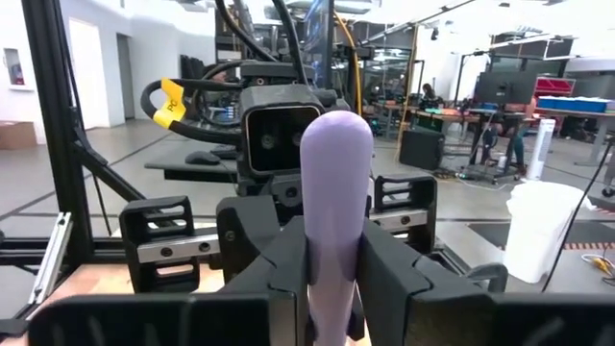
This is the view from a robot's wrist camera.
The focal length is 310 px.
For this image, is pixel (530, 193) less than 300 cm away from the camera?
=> yes
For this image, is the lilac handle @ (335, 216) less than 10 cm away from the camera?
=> yes
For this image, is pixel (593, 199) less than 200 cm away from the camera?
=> no
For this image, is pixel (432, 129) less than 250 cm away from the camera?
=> no
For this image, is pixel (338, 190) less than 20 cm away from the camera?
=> yes
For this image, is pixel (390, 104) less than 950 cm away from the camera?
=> yes
